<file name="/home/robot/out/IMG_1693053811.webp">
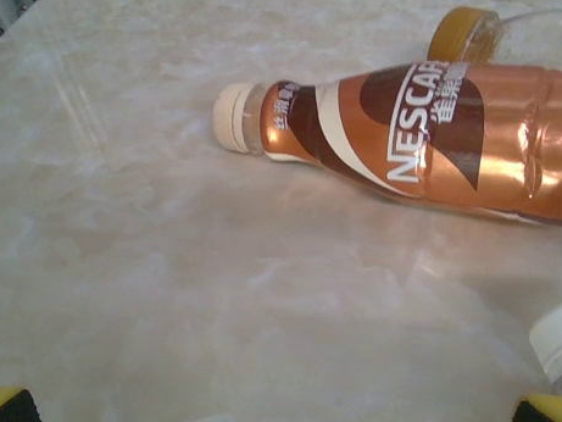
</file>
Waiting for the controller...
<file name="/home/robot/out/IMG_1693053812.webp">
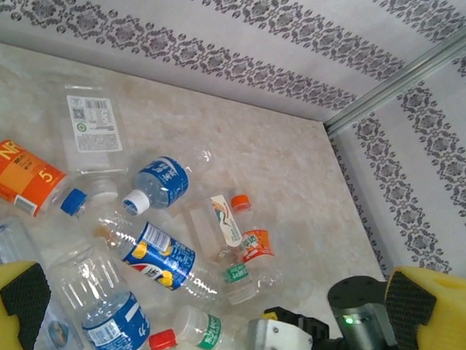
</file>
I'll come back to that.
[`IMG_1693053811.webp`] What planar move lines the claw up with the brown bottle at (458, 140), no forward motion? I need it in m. right 0.064, then up 0.031
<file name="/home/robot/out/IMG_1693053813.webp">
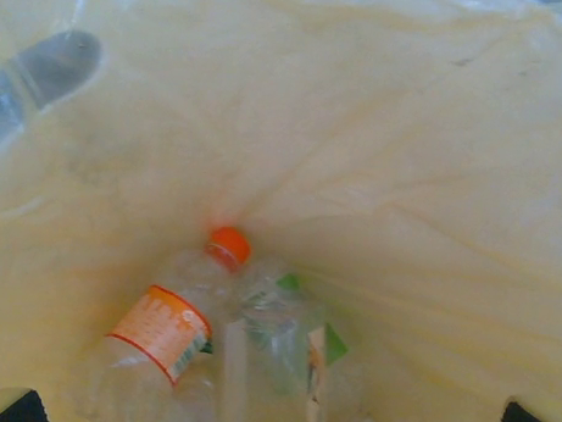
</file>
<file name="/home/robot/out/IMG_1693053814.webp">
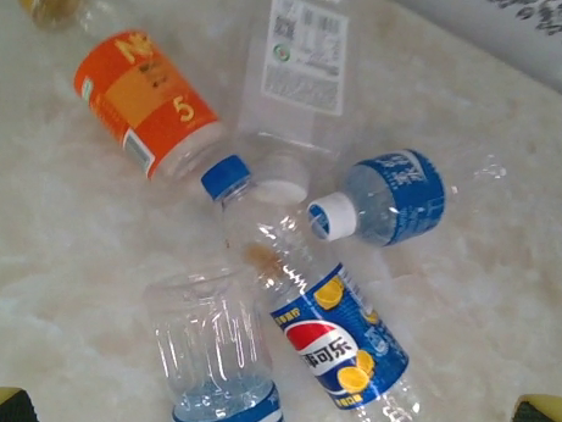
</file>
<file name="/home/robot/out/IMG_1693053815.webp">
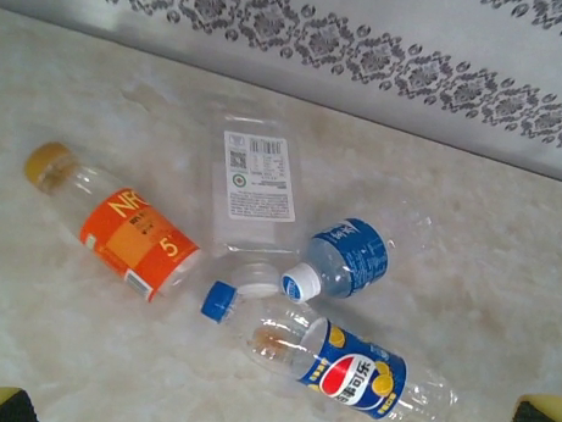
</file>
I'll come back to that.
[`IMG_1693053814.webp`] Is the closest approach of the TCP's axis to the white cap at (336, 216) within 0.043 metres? nope
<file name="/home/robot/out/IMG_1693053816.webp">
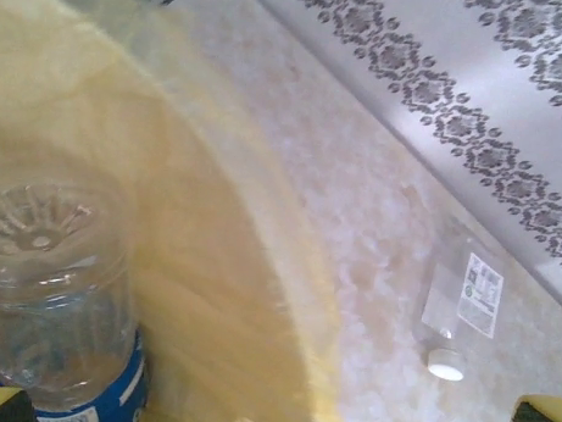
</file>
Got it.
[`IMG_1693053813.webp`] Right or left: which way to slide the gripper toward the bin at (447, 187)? right
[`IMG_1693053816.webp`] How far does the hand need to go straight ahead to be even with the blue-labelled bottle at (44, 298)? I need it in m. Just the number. 0.063
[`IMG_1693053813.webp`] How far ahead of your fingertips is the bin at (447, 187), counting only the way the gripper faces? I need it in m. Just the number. 0.144
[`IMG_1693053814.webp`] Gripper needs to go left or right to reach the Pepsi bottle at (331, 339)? right
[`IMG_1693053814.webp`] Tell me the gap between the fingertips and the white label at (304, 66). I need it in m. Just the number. 0.284
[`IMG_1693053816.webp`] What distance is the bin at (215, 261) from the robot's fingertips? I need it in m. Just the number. 0.073
